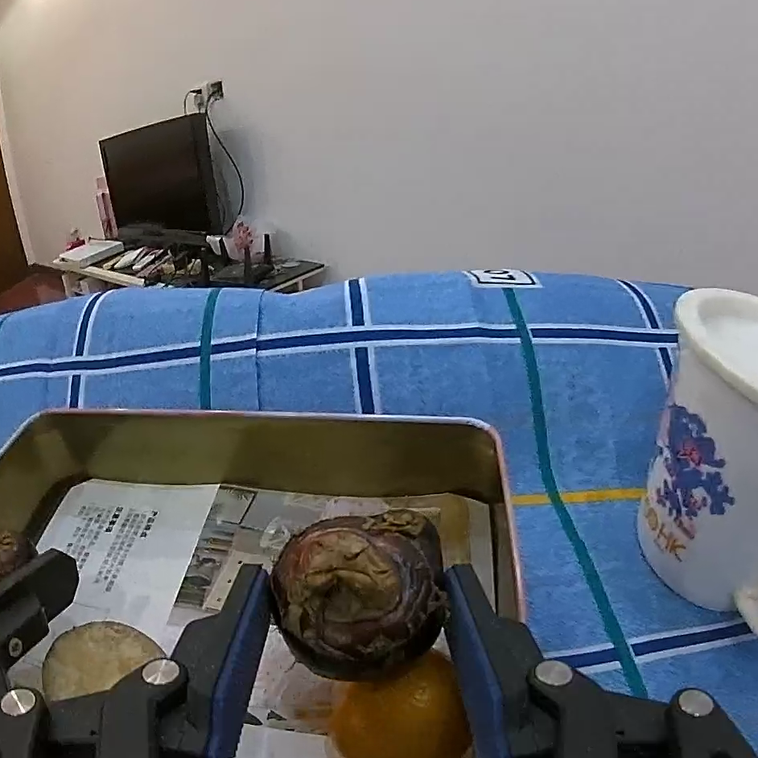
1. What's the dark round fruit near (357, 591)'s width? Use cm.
Around 3.9 cm across.
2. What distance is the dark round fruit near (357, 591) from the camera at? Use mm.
Maybe 105 mm.
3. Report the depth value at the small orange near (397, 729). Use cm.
10.4 cm.
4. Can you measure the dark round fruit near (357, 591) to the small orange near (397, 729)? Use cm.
Looks like 3.7 cm.
